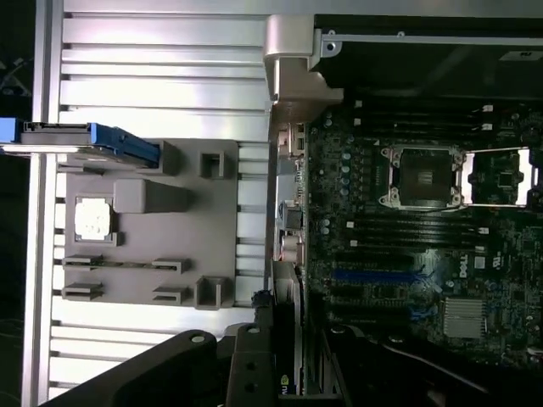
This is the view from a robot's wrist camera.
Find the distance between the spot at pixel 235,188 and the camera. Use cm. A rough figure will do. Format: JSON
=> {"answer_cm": 41}
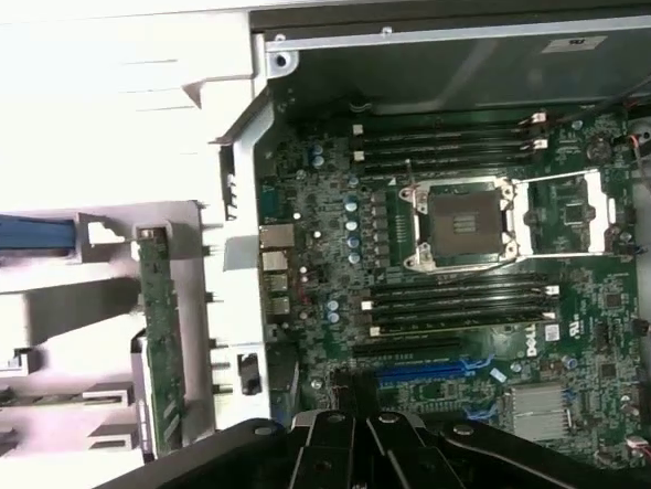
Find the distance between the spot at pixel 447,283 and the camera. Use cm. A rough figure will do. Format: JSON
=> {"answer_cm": 35}
